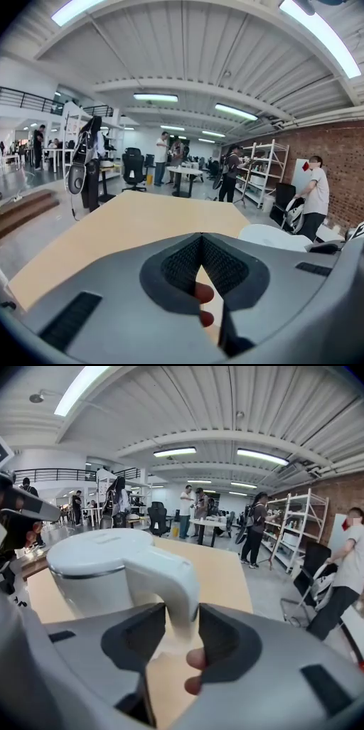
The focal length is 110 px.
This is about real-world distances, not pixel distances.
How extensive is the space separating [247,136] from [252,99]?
9.565 ft

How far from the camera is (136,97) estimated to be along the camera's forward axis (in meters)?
2.309

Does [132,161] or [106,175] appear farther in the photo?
[106,175]

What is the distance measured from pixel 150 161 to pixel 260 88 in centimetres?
539.5

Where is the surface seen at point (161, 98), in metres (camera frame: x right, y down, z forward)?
(-0.588, -2.074, 2.302)

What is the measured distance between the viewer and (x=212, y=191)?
12.161 feet

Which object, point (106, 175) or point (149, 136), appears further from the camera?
point (149, 136)

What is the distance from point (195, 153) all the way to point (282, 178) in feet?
13.423

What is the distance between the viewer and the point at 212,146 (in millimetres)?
5274

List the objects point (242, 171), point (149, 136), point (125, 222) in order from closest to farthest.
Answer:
point (125, 222), point (242, 171), point (149, 136)

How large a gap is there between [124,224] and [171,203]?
0.384 meters

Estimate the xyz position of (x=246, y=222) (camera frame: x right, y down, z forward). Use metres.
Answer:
(0.428, 0.279, 0.622)

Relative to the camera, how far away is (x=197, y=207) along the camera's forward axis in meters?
0.795

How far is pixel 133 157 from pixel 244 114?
291.8cm

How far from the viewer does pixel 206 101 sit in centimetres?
270.9

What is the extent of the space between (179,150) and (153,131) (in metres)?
2.866

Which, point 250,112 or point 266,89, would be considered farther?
point 250,112

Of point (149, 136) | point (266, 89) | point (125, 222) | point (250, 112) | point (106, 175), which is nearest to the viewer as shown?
point (125, 222)

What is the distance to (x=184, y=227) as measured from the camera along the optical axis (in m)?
0.567

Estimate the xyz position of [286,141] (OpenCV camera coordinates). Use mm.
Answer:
(3086, -1253, 2181)

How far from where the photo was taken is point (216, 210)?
0.781 m

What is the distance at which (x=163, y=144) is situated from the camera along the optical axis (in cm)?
329.0

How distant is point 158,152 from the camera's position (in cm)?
334.3
